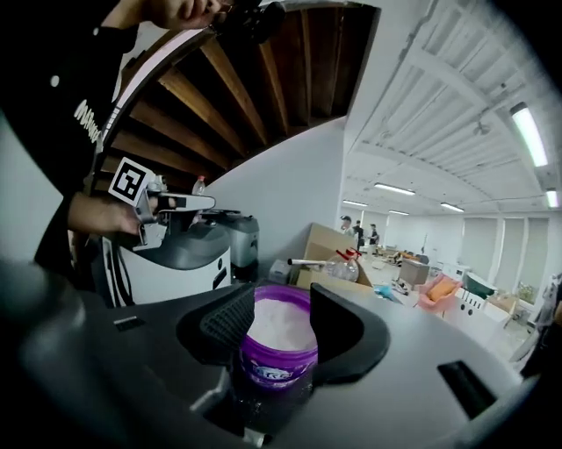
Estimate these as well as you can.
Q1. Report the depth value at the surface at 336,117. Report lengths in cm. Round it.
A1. 125 centimetres.

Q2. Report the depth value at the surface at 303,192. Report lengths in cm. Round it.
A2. 146 centimetres.

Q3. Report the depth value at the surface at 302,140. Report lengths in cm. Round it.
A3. 140 centimetres.

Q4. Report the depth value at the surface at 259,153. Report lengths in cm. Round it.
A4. 144 centimetres.

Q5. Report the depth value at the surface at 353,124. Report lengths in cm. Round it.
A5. 122 centimetres.

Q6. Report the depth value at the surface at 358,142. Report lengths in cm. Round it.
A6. 155 centimetres.

